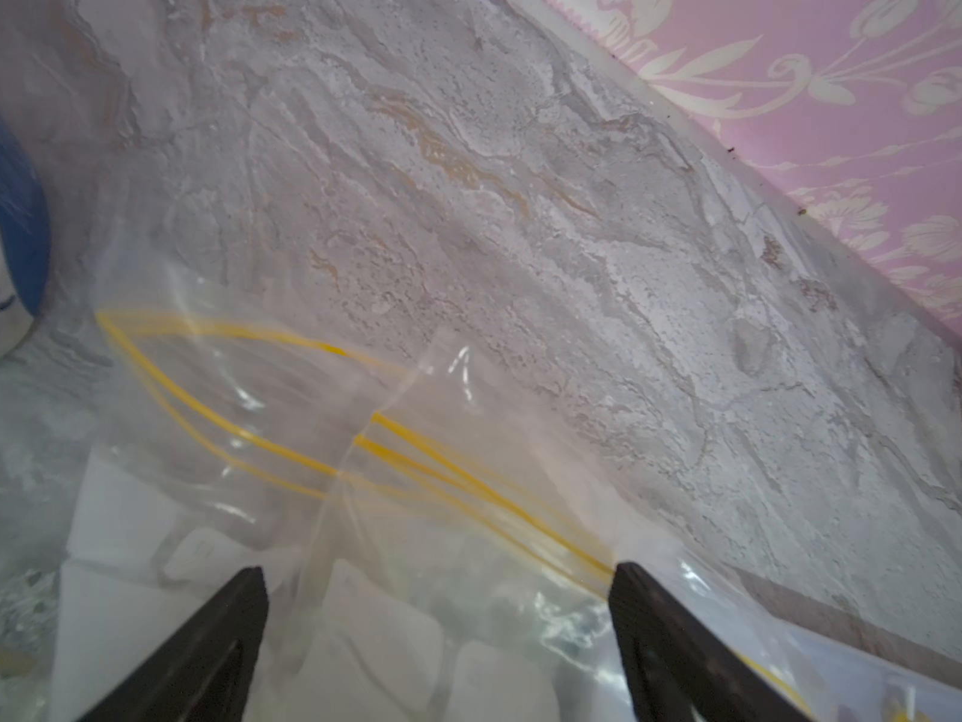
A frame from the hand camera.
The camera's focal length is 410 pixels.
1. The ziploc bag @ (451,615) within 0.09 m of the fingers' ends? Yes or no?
yes
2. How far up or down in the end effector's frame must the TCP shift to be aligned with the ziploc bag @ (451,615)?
0.046 m down
